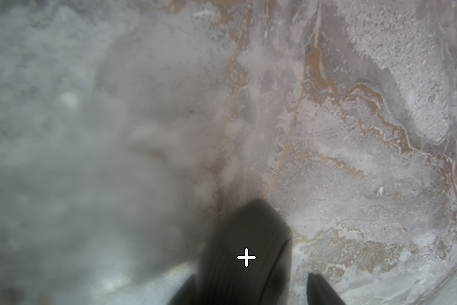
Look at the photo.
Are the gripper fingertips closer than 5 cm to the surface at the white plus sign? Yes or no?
yes
